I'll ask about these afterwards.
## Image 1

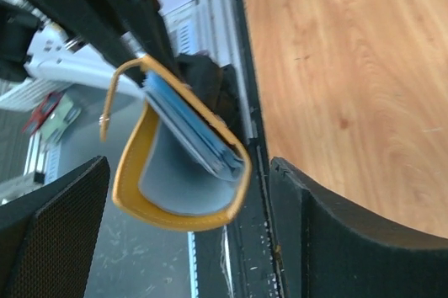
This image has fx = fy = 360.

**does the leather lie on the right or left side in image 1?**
left

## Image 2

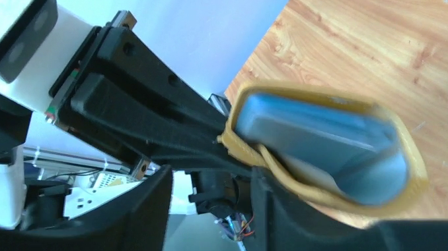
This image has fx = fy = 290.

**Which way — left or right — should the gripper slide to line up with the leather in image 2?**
right

